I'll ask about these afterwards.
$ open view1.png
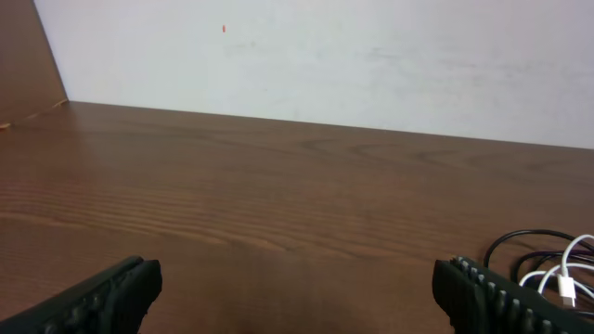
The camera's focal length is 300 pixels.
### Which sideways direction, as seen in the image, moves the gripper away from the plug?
Left.

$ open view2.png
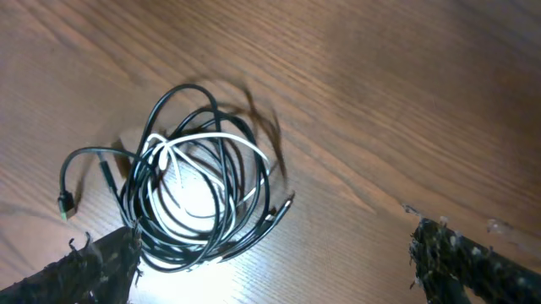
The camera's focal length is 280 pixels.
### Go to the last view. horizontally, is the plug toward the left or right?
Left.

